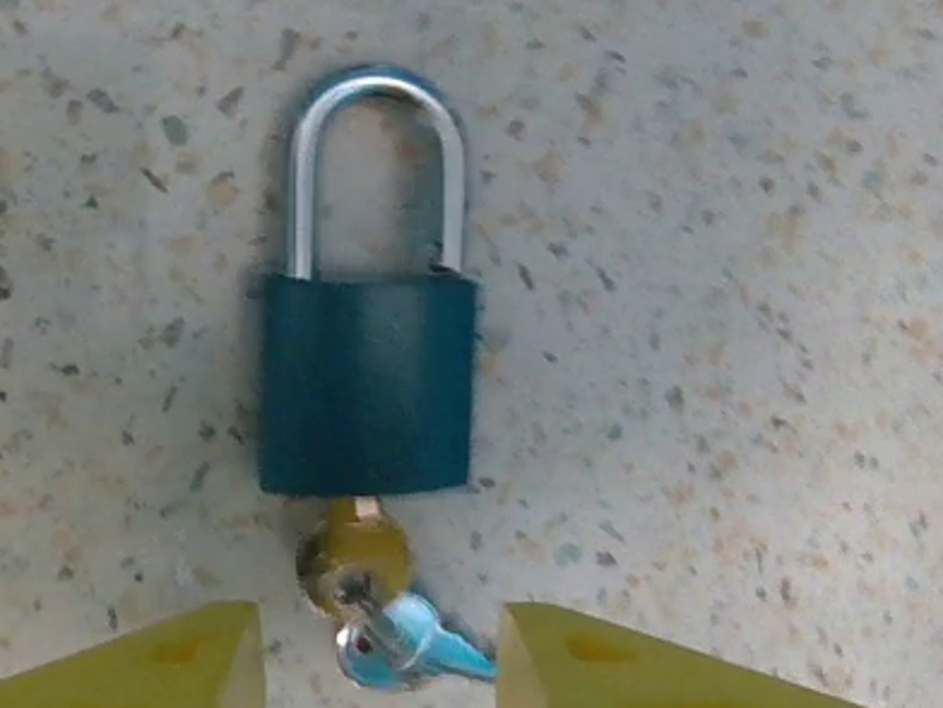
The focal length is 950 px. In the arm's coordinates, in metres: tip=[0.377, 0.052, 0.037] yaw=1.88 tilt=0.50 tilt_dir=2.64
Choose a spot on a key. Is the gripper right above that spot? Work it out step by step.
Key: pixel (354, 557)
Spot straight below the gripper: (317, 573)
Offset right in the picture ≈ 0.005 m
Offset up in the picture ≈ 0.002 m
Picture right, in the arm's axes = (cos(yaw), sin(yaw)) = (cos(1.88), sin(1.88)) = (-0.304, 0.953)
Picture up, in the arm's axes = (-sin(yaw), cos(yaw)) = (-0.953, -0.304)
Move = offset right · picture right + offset up · picture up = 0.005 · (-0.304, 0.953) + 0.002 · (-0.953, -0.304) = (-0.003, 0.004) m
Goal = tip + move = (0.377, 0.052) + (-0.003, 0.004) = (0.374, 0.056) m
Distance to move = √((-0.003)² + 0.004²) = 0.005 m
Lined up (within 0.02 m)? 0.005 < 0.02, so yes
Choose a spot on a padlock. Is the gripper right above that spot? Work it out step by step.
Padlock: pixel (371, 316)
Spot straight below the gripper: (317, 573)
Offset right in the picture ≈ 0.005 m
Offset up in the picture ≈ 0.031 m
Picture right, in the arm's axes = (cos(yaw), sin(yaw)) = (cos(1.88), sin(1.88)) = (-0.304, 0.953)
Picture up, in the arm's axes = (-sin(yaw), cos(yaw)) = (-0.953, -0.304)
Move = offset right · picture right + offset up · picture up = 0.005 · (-0.304, 0.953) + 0.031 · (-0.953, -0.304) = (-0.031, -0.005) m
Goal = tip + move = (0.377, 0.052) + (-0.031, -0.005) = (0.346, 0.047) m
Distance to move = √((-0.031)² + (-0.005)²) = 0.031 m
Lined up (within 0.02 m)? 0.031 ≥ 0.02, so no
